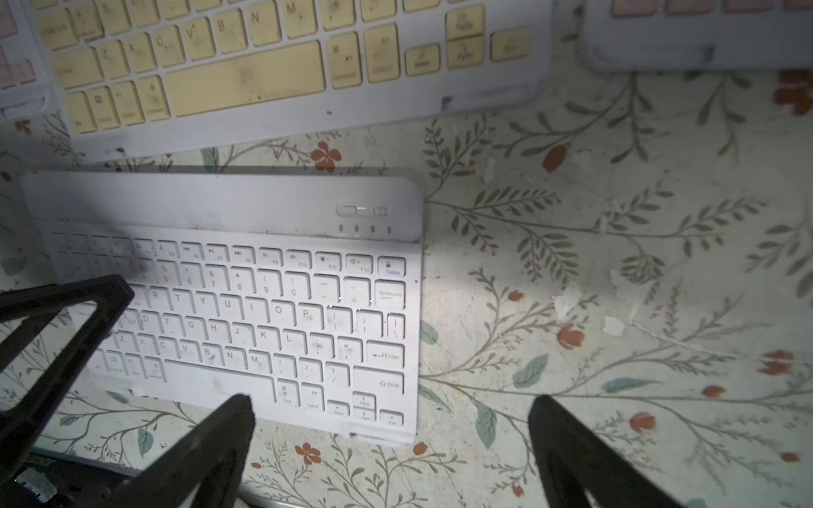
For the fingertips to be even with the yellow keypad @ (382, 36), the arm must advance 7.7 cm.
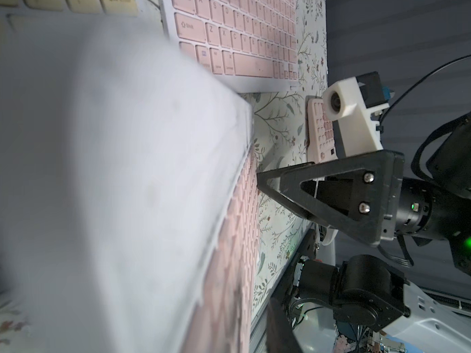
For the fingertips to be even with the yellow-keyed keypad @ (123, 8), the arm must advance 9.4 cm.
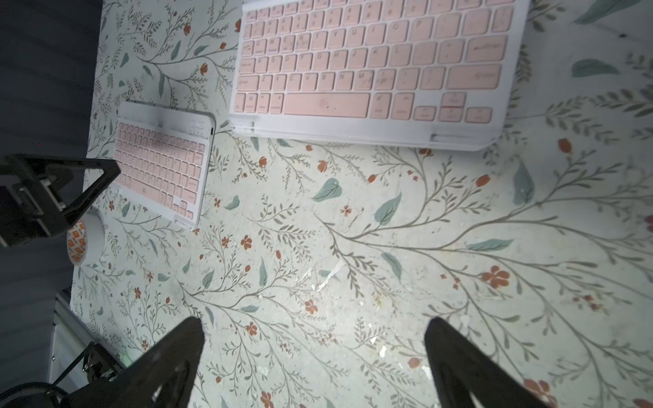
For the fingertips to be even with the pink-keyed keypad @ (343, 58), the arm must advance 16.8 cm.
